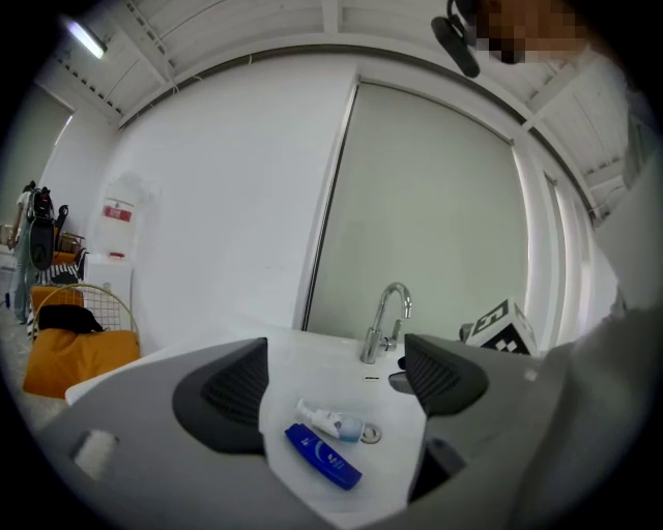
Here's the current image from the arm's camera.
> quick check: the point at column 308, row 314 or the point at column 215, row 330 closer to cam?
the point at column 215, row 330
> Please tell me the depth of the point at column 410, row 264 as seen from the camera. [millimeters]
~660 mm
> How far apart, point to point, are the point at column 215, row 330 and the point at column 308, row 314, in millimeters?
~352 mm
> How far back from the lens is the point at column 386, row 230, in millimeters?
~671 mm
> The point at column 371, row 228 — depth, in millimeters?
~671 mm
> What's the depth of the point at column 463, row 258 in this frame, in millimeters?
~667 mm
